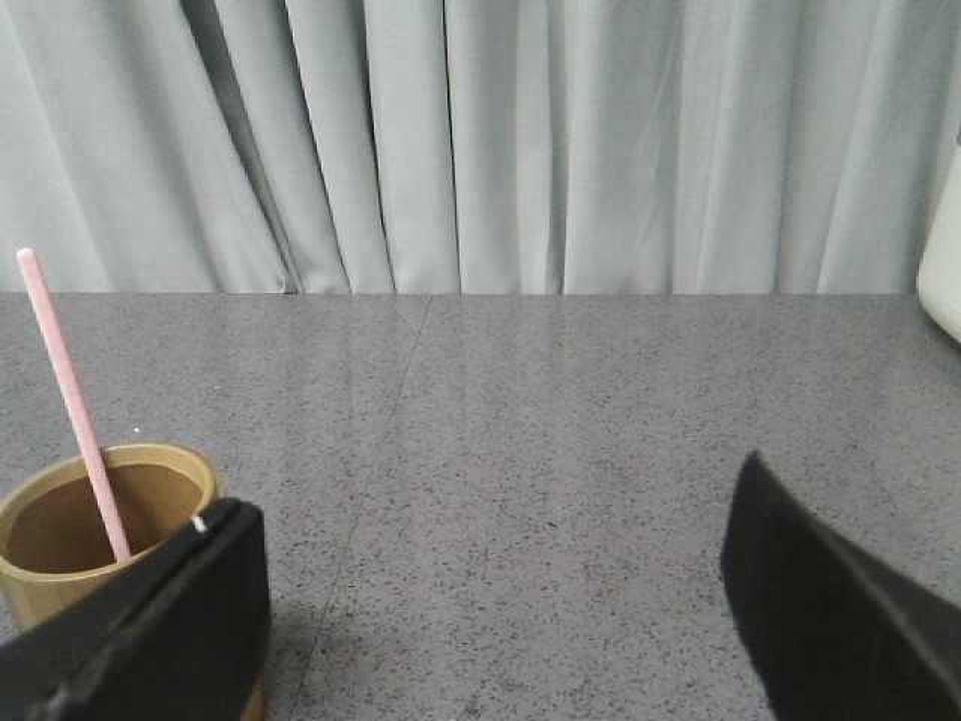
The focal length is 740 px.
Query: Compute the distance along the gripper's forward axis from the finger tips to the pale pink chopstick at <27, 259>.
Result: about 19.1 centimeters
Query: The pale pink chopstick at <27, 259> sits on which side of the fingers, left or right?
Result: left
